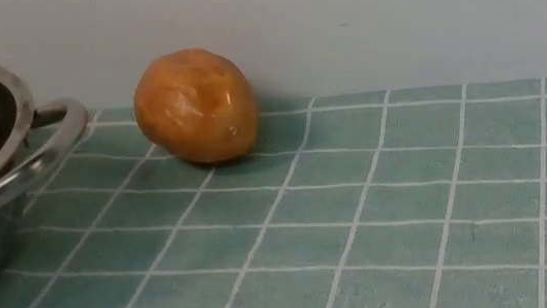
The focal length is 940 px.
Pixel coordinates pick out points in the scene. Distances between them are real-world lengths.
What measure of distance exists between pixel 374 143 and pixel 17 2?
248 millimetres

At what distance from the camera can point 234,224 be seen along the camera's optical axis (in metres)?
0.501

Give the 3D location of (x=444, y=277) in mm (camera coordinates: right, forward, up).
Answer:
(77, 423, -57)

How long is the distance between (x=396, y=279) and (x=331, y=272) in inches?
1.32

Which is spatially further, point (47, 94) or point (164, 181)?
point (47, 94)

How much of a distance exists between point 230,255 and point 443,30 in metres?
0.202

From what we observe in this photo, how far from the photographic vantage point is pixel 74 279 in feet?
1.595

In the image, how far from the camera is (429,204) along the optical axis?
0.480 m

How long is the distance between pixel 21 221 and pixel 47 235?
0.087 feet

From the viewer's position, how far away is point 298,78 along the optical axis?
614mm

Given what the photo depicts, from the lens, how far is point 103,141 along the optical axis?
620mm

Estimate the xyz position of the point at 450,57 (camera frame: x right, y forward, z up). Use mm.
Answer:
(109, 581, 61)

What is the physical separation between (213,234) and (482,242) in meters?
0.142

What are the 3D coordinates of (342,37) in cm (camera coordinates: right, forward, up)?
(4.3, 59.2, 7.2)

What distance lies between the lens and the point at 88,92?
0.658 m

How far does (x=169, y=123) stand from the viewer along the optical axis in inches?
21.45

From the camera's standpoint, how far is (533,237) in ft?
1.425

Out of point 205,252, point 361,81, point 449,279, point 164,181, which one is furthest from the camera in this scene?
point 361,81

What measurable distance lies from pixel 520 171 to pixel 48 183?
277mm

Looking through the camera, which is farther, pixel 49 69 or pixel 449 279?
pixel 49 69

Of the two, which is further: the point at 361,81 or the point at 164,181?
the point at 361,81

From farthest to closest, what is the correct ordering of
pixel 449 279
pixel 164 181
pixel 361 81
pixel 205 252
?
1. pixel 361 81
2. pixel 164 181
3. pixel 205 252
4. pixel 449 279

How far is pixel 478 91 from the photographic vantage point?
1.896ft
